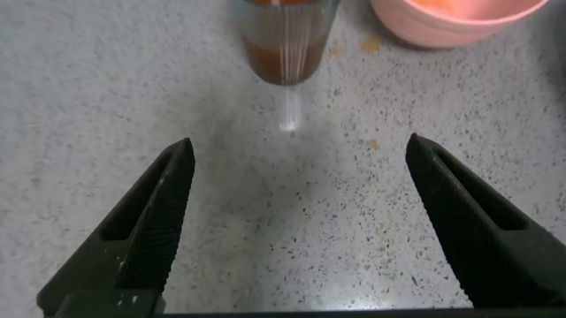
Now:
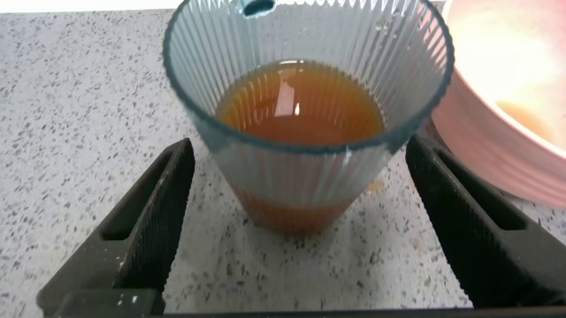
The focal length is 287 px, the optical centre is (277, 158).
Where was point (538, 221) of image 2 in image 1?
[435, 62]
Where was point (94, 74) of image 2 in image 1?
out of view
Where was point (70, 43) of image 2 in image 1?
out of view
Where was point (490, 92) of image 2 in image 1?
out of view
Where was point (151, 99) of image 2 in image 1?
[178, 9]
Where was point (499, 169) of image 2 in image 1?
[401, 25]
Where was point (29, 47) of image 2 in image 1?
out of view
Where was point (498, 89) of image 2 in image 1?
out of view
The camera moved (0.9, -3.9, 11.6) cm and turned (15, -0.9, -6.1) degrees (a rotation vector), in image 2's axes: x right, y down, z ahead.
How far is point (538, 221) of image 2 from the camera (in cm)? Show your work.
Match in image 1: (435, 62)
Lens distortion: small
Without the rotation = (435, 62) rotated by (-15, 0.9, 6.1) degrees = (439, 157)
Shift in x = 439 - 538 = -99 px
Pixels from centre = 439 - 277 = 162 px
Depth = (focal length × move right - pixels from centre × move ahead) / shift = (287 × 0.9 - 162 × 11.6) / (-99) = (258.3 - 1879.2) / (-99) = -1620.9 / (-99) = 16.4 cm
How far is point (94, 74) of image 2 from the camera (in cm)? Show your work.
Match in image 1: out of view, so can't triangulate
Estimated depth ≈ 22.7 cm
